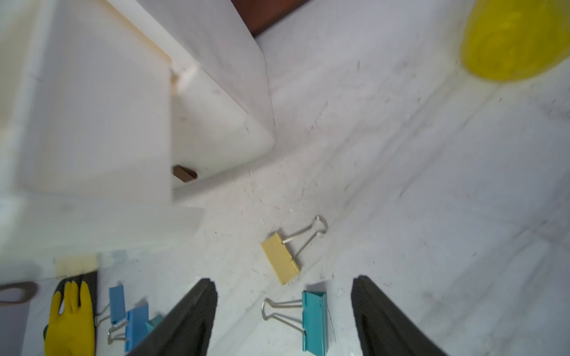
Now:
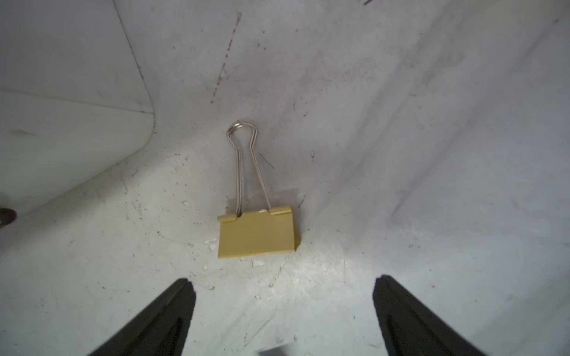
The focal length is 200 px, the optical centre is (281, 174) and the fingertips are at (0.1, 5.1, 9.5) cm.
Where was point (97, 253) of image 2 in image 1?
[220, 210]
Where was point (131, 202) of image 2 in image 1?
[249, 182]
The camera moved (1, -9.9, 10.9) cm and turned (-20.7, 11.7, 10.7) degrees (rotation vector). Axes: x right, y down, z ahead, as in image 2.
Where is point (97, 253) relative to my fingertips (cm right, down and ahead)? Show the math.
Same point in image 1: (220, 210)
Lens distortion: small
With the camera's turn undone = (220, 210) rotated by (20.7, -11.7, -10.7) degrees = (174, 153)
Shift in y = 153 - 253 = -100 px
Pixels from centre = 153 - 174 = -21 px
Depth = (focal length * move down - pixels from centre * move ahead) / shift = (200 * (-9.9) - (-21) * 10.9) / (-100) = (-1980 - (-228.9)) / (-100) = -1751.1 / (-100) = 17.5 cm
Right of the camera ~ -16.1 cm
Down from the camera ~ 6.5 cm
From the fingertips = (right, down, depth) - fingertips = (-16.1, 6.5, 17.5) - (0.1, 5.1, 9.5) = (-16.2, 1.4, 8.0) cm
Would closing now pinch that exact spot? no
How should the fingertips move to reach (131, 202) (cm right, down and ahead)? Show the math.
Same point in image 1: (249, 182)
Lens distortion: small
With the camera's turn undone = (249, 182) rotated by (20.7, -11.7, -10.7) degrees = (197, 117)
Shift in y = 117 - 202 = -85 px
Pixels from centre = 117 - 174 = -57 px
Depth = (focal length * move down - pixels from centre * move ahead) / shift = (200 * (-9.9) - (-57) * 10.9) / (-85) = (-1980 - (-621.3)) / (-85) = -1358.7 / (-85) = 16.0 cm
Right of the camera ~ -12.1 cm
Down from the camera ~ 2.1 cm
From the fingertips = (right, down, depth) - fingertips = (-12.1, 2.1, 16.0) - (0.1, 5.1, 9.5) = (-12.2, -3.0, 6.5) cm
Would closing now pinch that exact spot? no
